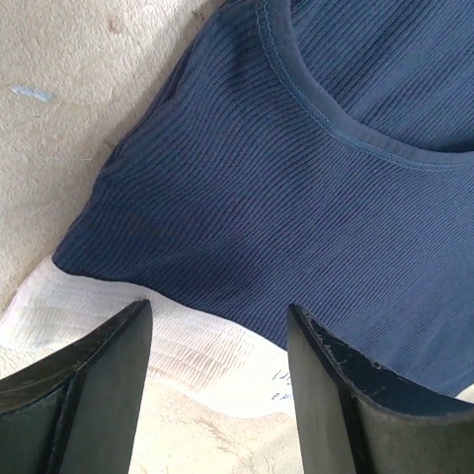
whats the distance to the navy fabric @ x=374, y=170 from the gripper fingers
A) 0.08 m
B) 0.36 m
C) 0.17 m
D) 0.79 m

A) 0.08 m

